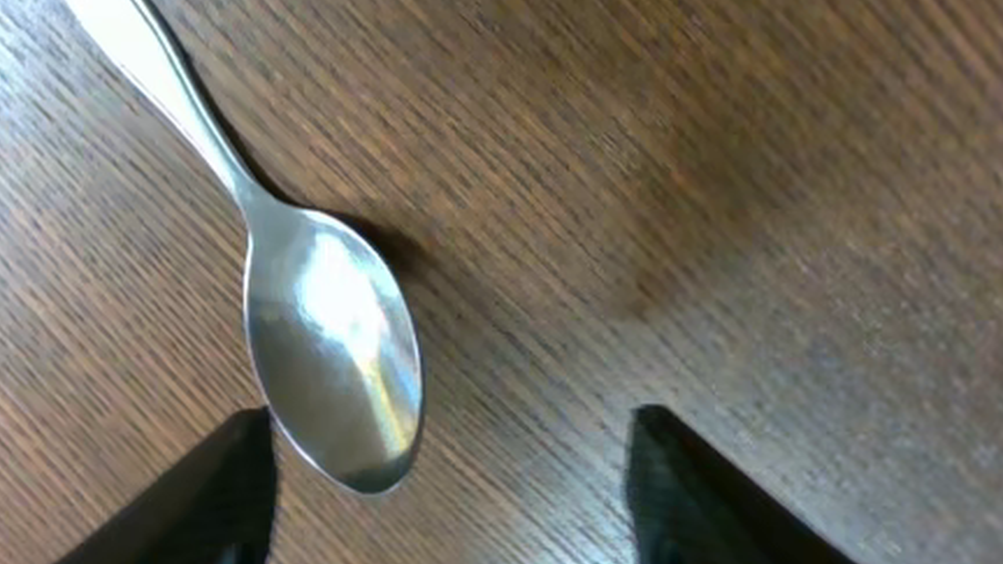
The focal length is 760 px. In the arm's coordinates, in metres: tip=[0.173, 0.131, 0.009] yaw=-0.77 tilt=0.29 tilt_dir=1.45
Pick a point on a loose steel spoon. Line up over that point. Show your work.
Loose steel spoon: pixel (333, 353)
Spot straight below the gripper: (477, 370)
Gap right in the picture ~ -0.022 m
Gap up in the picture ~ 0.001 m
Picture right, in the arm's axes = (cos(yaw), sin(yaw)) = (cos(-0.77), sin(-0.77)) = (0.718, -0.696)
Picture up, in the arm's axes = (-sin(yaw), cos(yaw)) = (0.696, 0.718)
Move = gap right * picture right + gap up * picture up = -0.022 * (0.718, -0.696) + 0.001 * (0.696, 0.718) = (-0.015, 0.016) m
Target = tip + move = (0.173, 0.131) + (-0.015, 0.016) = (0.158, 0.147) m
Length of the move = sqrt((-0.015)**2 + 0.016**2) = 0.022 m
Lined up before the move (within 0.02 m)? 0.022 >= 0.02, so no
